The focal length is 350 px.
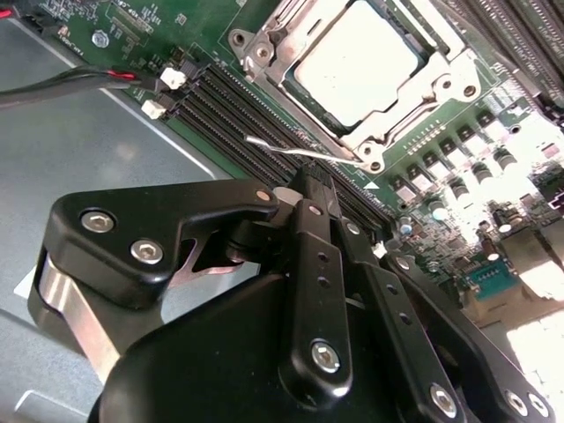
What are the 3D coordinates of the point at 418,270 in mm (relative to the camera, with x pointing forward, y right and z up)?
(121, 48, -21)

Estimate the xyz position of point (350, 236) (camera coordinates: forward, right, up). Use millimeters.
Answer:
(121, 24, -9)

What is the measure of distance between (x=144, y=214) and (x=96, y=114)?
0.367ft

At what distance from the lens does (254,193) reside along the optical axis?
4.58 inches

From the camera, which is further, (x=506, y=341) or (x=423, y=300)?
(x=506, y=341)

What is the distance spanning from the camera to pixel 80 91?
0.428 ft

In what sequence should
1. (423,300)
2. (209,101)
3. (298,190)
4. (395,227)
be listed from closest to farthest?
1. (423,300)
2. (298,190)
3. (209,101)
4. (395,227)

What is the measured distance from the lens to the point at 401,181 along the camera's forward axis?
190 mm

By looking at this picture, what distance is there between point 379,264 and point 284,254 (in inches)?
1.39

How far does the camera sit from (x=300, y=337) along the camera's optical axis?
0.065 metres

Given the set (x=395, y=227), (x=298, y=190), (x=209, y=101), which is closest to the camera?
(x=298, y=190)

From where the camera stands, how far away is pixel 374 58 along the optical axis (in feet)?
0.491

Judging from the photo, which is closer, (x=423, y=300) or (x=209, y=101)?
(x=423, y=300)

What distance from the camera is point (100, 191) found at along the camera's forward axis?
0.083 m

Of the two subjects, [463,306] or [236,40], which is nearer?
[236,40]

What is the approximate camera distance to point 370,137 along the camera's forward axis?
0.175 m

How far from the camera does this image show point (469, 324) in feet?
0.336

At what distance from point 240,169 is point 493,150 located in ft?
0.439

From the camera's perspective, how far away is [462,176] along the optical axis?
0.606 feet

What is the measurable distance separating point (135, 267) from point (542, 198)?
8.13 inches

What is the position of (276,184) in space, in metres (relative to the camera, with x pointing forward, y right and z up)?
(0.203, -0.003, 0.014)

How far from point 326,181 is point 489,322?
14.1cm

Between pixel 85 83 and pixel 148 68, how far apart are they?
51 mm
